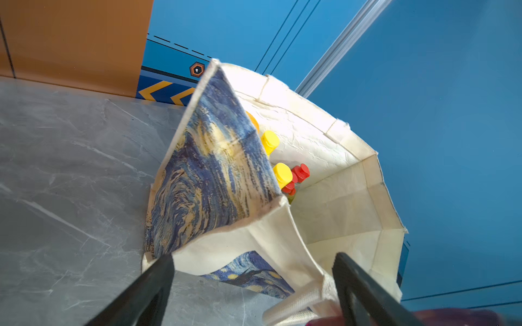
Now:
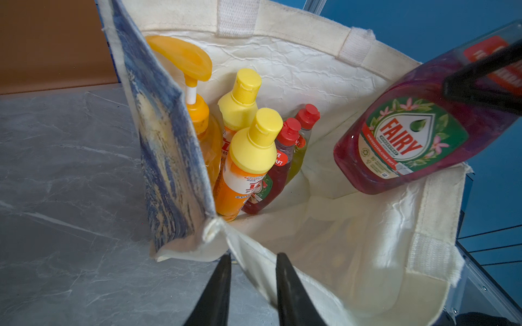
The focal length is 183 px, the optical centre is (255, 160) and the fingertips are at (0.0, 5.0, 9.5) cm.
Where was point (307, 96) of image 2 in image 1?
[300, 154]
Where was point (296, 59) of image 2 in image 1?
[299, 128]
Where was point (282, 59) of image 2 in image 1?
[289, 125]
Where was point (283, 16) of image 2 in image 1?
[298, 101]
